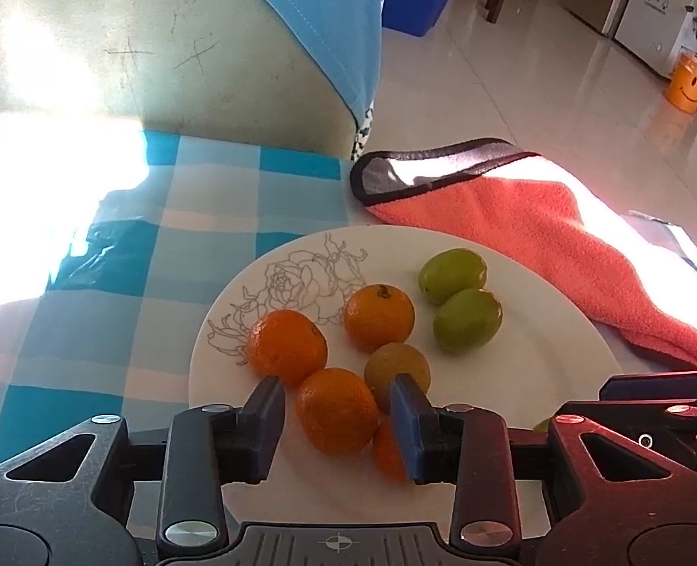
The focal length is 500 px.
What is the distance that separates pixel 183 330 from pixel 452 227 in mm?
167

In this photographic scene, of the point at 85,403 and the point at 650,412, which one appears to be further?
the point at 85,403

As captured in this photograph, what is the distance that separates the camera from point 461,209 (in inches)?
12.03

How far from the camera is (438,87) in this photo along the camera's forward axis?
4.349 feet

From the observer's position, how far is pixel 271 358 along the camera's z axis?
19.0 cm

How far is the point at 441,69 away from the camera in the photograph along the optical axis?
141.8cm

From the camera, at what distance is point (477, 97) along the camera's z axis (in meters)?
1.329

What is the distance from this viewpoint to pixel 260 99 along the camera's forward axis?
1.045 feet

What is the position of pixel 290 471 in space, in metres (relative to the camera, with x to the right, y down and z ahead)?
(-0.021, 0.069, 0.176)

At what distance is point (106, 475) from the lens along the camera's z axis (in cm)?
7.3

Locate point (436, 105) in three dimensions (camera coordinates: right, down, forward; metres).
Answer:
(0.230, -0.458, 1.236)

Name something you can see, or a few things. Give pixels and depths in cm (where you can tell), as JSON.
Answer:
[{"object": "mandarin", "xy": [338, 411], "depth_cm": 17.1}, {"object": "white plate", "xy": [542, 374], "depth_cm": 23.1}, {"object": "dull yellowish fruit", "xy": [397, 368]}]

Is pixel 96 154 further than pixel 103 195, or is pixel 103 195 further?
pixel 96 154

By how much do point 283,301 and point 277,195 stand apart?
0.100m

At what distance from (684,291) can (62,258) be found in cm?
36.2

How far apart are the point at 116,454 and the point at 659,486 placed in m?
0.093

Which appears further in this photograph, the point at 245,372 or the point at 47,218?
the point at 47,218

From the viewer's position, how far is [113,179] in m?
0.288
